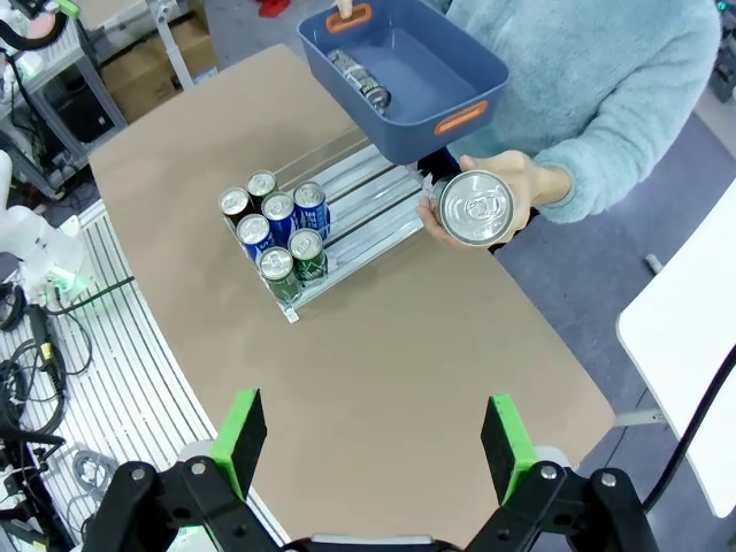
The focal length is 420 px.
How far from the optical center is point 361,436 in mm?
655

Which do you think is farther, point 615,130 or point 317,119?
point 317,119

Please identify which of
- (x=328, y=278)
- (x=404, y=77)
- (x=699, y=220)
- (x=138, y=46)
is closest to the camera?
(x=404, y=77)

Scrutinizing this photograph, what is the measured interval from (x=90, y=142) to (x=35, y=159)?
0.38 metres

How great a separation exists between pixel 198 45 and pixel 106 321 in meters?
1.56

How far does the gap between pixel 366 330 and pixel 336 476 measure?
0.26m

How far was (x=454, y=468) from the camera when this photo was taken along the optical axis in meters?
0.64

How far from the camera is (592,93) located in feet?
1.68

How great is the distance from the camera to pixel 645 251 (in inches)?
70.30

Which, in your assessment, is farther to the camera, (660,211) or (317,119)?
(660,211)

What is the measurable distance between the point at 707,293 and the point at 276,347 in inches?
38.97

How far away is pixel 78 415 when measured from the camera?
0.77 metres

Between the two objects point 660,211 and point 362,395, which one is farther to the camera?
point 660,211

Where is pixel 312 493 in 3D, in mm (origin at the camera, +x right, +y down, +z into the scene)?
(-89, 346, 622)

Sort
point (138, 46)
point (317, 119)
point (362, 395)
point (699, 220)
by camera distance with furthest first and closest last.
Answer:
point (699, 220) → point (138, 46) → point (317, 119) → point (362, 395)

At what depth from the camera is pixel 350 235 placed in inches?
30.26

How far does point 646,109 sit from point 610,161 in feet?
0.38

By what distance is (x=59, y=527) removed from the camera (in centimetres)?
66.4

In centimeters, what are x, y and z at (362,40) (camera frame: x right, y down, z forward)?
(-0.5, -39.8, 59.3)

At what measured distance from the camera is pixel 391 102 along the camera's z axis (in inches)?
21.63

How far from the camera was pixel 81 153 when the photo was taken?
5.464 feet

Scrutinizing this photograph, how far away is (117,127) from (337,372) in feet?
6.03

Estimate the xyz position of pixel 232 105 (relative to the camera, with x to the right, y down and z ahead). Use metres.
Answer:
(-0.318, -0.429, 0.887)
